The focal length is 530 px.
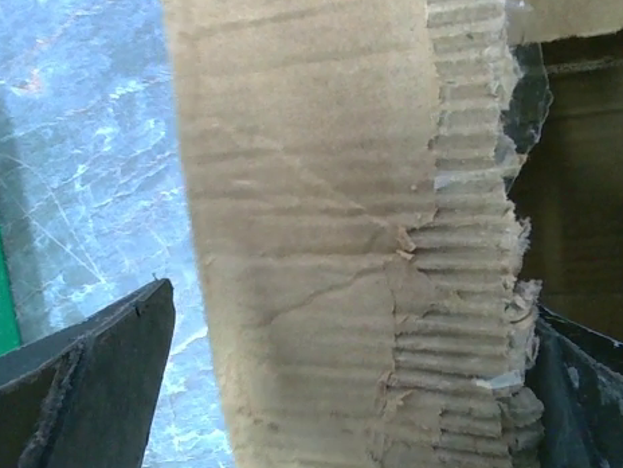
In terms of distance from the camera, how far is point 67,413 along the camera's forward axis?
0.090 meters

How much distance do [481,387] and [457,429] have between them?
0.41 inches

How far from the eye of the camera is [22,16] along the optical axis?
0.962 ft

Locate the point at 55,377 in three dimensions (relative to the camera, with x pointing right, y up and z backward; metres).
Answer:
(-0.042, -0.023, -0.087)

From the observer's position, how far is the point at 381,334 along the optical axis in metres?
0.104

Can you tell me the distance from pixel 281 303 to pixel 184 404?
0.251 metres

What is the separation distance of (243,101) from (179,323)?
0.236 metres

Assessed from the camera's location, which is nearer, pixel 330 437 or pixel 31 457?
pixel 31 457

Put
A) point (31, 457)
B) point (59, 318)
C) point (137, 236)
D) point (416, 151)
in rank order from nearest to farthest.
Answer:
1. point (31, 457)
2. point (416, 151)
3. point (137, 236)
4. point (59, 318)

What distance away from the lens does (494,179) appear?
9.0 cm

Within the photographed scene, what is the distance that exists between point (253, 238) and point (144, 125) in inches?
8.21

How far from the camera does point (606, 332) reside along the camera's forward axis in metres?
0.266

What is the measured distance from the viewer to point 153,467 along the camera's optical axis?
1.144ft

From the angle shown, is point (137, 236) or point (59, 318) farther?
point (59, 318)

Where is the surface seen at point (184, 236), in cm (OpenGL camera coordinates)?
(-7.3, -0.1, -30.6)

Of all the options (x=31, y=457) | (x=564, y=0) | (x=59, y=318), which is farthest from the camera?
(x=59, y=318)

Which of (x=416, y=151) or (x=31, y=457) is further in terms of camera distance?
(x=416, y=151)

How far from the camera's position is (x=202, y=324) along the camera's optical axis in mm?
317

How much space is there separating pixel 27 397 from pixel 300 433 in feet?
0.189

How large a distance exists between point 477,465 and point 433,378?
1.9 centimetres

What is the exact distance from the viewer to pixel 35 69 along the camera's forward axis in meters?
0.299

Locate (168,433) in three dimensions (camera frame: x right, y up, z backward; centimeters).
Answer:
(-9.1, -12.7, -34.0)

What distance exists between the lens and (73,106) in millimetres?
300
